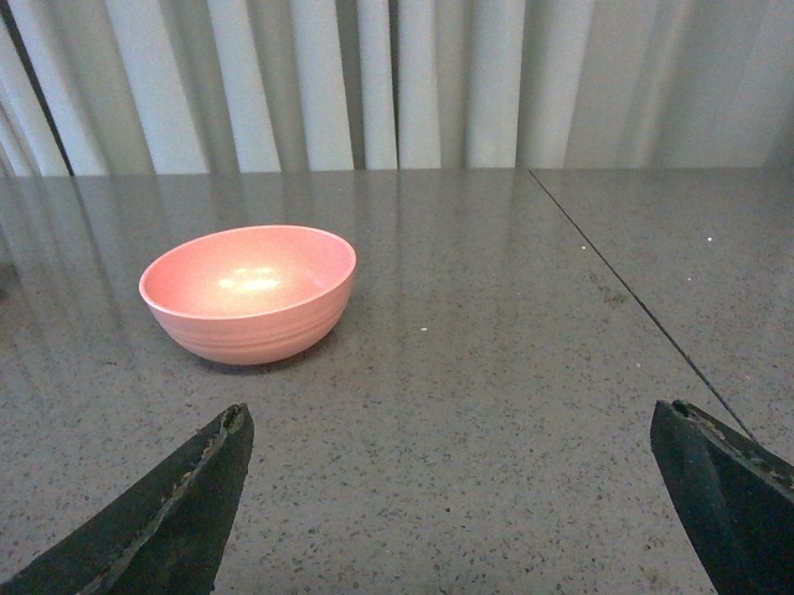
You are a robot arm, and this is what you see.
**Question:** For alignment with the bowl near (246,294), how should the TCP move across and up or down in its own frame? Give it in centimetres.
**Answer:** left: 12.7, down: 11.7

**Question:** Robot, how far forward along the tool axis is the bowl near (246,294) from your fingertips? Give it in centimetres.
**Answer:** 26.1

